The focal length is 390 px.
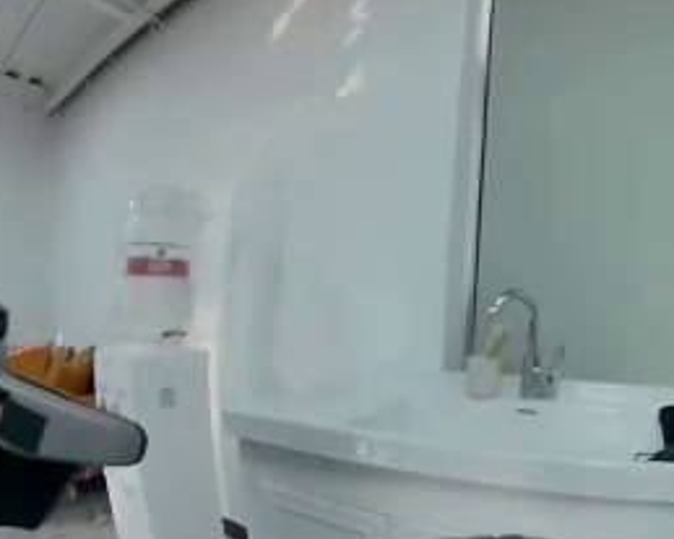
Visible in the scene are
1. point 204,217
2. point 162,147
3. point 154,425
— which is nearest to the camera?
point 154,425

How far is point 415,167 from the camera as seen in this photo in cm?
114.6

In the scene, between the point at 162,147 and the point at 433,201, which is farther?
the point at 162,147

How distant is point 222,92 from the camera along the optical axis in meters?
1.846

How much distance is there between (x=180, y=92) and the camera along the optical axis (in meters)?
2.112

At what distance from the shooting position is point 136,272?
1.278 metres

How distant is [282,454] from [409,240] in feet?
2.211

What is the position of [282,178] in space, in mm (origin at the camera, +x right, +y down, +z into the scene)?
(-200, -324, 1490)

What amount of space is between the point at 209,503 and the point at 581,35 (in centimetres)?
197.3

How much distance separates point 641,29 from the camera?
913mm

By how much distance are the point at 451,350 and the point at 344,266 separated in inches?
16.69

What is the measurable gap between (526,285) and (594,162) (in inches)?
16.34

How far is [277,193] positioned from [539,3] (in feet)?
3.694

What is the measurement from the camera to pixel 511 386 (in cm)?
85.8

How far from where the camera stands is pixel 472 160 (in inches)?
45.13

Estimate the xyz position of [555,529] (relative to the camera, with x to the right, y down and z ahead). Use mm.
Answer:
(268, 347, 389)

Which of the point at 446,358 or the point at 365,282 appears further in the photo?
the point at 365,282

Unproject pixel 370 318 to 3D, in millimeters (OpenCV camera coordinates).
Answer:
(96, 144, 1172)

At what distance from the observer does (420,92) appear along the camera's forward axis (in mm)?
1177

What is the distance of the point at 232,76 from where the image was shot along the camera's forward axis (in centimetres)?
182.1

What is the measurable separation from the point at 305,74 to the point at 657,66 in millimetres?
1208

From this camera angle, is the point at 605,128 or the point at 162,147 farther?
the point at 162,147

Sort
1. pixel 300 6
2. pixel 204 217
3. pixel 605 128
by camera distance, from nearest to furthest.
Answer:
pixel 605 128 < pixel 204 217 < pixel 300 6
